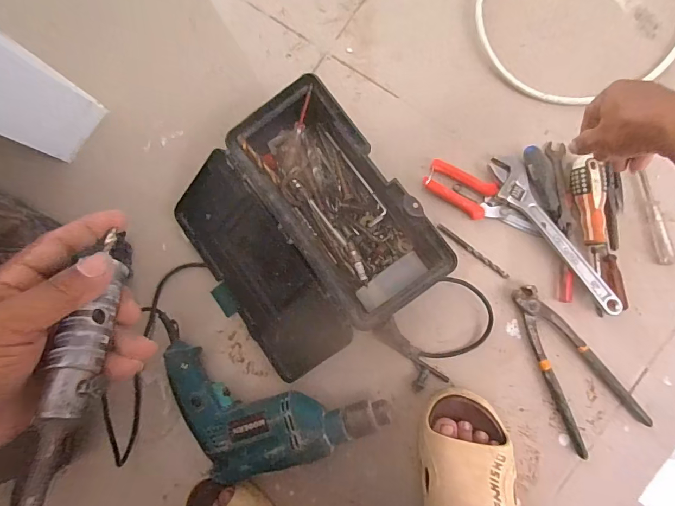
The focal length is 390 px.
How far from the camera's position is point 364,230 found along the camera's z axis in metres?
0.526

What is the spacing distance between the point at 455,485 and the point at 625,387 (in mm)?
254

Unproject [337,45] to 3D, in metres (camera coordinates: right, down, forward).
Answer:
(0.000, -0.311, 0.590)

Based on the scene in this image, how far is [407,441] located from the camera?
0.522m

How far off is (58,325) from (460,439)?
1.435ft

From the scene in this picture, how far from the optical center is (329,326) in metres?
0.472

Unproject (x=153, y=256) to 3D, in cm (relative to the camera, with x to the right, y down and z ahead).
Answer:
(-27.8, 0.5, 59.3)

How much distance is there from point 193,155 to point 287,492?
1.668 feet

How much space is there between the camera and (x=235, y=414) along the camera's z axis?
49.7 centimetres

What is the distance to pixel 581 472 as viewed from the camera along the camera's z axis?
0.491 meters

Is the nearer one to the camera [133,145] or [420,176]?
[420,176]

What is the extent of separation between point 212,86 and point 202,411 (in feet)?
1.590

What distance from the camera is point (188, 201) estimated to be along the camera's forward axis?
21.87 inches

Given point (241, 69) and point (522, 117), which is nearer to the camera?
point (522, 117)

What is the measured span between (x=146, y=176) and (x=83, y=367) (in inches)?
18.25

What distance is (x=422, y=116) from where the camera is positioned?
0.562m

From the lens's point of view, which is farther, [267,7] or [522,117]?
[267,7]

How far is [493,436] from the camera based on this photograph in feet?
1.543

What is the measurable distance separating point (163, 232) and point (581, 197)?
58.7 centimetres

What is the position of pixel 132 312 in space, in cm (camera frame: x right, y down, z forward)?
(-13.6, 3.9, 25.8)

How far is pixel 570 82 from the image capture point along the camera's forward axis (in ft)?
1.761
